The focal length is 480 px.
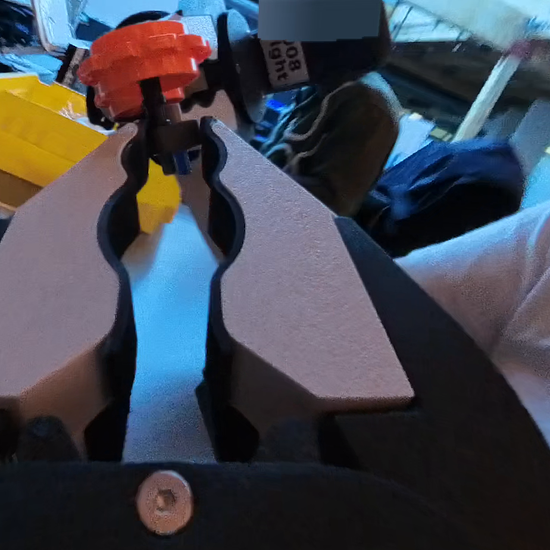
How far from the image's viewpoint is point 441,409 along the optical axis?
7.3 cm

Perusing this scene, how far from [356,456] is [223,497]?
0.018 m

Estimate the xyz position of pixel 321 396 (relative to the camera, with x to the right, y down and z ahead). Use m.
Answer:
(0.005, 0.015, 0.071)

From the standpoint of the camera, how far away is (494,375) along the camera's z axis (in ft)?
0.257

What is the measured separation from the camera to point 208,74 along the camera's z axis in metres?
0.267

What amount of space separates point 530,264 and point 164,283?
0.328 metres

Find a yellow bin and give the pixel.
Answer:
[28, 122]

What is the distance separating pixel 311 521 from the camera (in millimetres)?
57

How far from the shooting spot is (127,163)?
10.7cm

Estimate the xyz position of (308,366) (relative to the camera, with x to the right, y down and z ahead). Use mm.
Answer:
(4, 12, 74)

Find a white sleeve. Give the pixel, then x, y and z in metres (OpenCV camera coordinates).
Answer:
(535,308), at (0.171, 0.015, 0.385)

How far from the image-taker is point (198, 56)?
13.3cm

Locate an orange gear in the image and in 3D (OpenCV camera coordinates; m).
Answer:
(142, 70), at (-0.037, -0.058, 0.124)

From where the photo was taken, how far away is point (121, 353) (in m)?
0.073

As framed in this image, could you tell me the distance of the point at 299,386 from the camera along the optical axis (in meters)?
0.072
